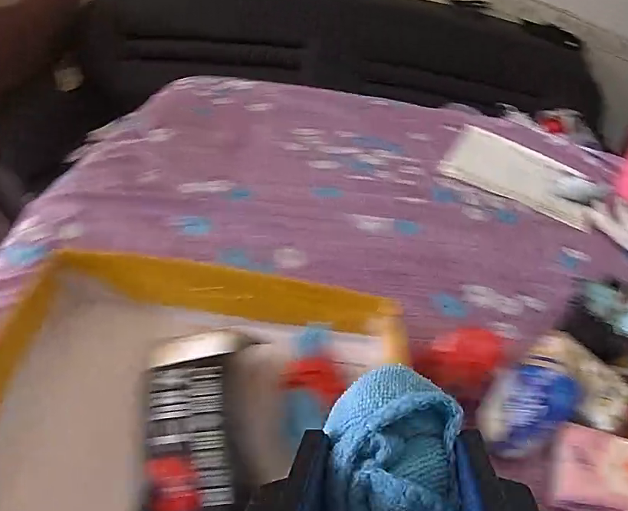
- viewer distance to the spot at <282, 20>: 140.9 centimetres.
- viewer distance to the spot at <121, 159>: 46.6 centimetres.
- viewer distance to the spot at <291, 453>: 21.9 centimetres.
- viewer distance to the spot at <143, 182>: 43.8 centimetres.
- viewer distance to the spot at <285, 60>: 143.1 centimetres.
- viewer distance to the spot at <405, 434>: 10.2 centimetres.
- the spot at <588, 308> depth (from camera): 29.7 centimetres.
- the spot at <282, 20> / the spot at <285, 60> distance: 14.6 centimetres.
